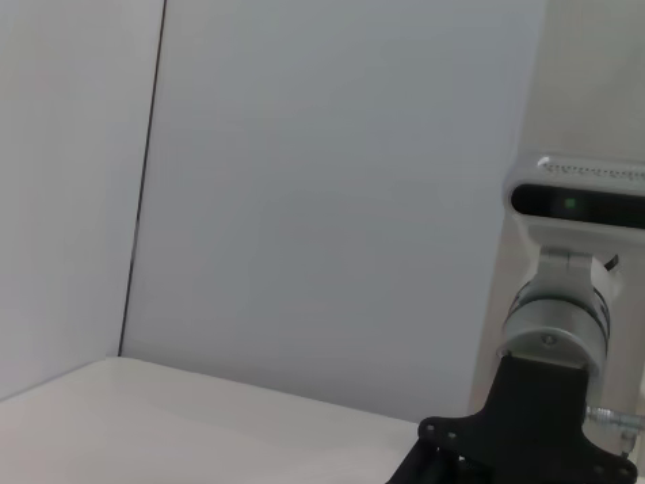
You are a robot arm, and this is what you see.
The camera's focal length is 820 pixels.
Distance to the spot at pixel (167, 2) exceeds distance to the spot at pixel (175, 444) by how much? about 5.9in
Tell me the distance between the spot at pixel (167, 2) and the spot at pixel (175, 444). about 17.4in
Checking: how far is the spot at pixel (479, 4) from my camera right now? about 32.0in
